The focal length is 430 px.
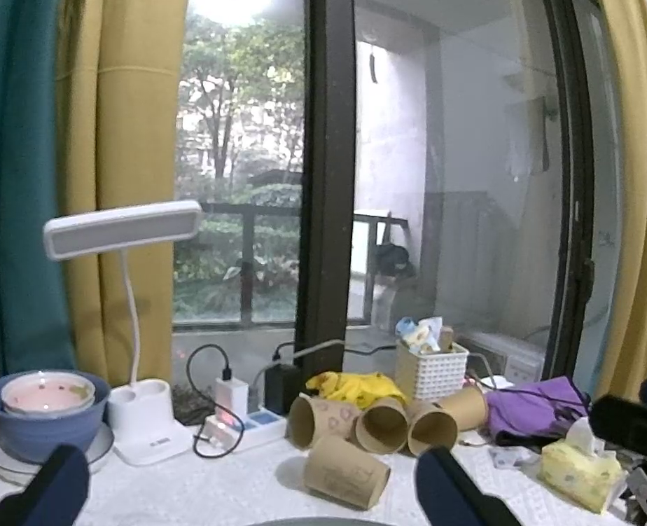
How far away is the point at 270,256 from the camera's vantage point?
0.756 meters

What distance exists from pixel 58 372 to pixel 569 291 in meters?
1.268

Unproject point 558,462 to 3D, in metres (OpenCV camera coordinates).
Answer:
(0.315, 0.234, 0.449)

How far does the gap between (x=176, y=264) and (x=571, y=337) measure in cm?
112.2

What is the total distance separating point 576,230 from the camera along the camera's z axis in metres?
1.106

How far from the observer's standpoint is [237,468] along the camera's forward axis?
48.1 centimetres

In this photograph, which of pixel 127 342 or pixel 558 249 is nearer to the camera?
pixel 127 342

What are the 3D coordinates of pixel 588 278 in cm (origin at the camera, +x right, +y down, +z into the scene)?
(77.7, 0.9, 107.9)

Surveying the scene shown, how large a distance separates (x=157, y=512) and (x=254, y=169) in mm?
553

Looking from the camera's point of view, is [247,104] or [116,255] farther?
[247,104]

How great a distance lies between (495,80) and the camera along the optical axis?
0.978 m

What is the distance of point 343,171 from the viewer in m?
0.727

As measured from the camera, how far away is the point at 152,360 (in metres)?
0.542

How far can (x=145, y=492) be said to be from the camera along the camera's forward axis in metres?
0.399

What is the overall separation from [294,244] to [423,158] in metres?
0.337

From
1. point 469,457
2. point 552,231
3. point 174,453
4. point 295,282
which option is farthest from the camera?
point 552,231

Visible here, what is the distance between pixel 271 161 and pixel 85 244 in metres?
0.431

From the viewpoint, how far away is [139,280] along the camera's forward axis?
20.09 inches

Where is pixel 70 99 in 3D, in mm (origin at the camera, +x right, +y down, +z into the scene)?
(-284, -208, 418)

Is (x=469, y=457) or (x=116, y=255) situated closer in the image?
(x=116, y=255)

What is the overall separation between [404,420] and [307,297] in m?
0.287

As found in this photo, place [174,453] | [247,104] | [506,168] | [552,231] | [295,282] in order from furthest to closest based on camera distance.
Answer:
[552,231] > [506,168] > [295,282] > [247,104] > [174,453]

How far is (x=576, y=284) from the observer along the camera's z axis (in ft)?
3.674
